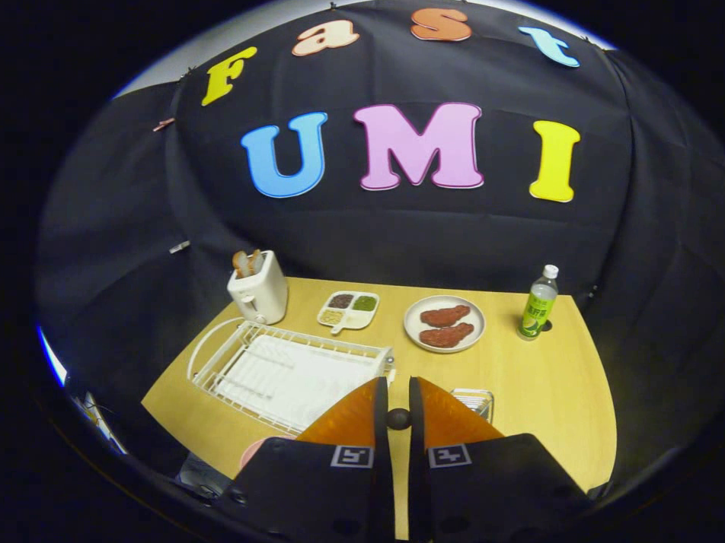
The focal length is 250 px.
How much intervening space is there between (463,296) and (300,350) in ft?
1.534

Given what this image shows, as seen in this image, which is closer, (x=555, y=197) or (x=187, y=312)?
(x=555, y=197)

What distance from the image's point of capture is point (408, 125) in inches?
22.22

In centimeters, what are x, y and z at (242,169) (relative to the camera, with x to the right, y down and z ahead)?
(-44.8, -42.1, 76.0)

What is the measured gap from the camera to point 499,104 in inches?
17.65

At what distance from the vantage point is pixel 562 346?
0.413 metres

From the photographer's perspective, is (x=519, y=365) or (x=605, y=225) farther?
(x=605, y=225)

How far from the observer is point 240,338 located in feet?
2.018

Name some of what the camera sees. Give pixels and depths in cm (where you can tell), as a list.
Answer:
- empty rack (288, 370): 50.5 cm
- basket (475, 401): 33.2 cm
- pink plate (250, 454)

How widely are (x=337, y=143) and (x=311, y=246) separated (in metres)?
0.413

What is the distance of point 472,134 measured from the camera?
529mm

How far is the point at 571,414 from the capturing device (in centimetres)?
25.7

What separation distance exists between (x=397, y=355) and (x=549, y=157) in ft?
2.421

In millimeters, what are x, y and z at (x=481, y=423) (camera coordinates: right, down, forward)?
(47, 73, 77)

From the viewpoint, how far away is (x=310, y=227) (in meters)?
0.831

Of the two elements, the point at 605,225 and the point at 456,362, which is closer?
the point at 456,362

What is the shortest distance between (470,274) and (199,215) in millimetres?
1108

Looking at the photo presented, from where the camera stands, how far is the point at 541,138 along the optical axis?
1.517 feet
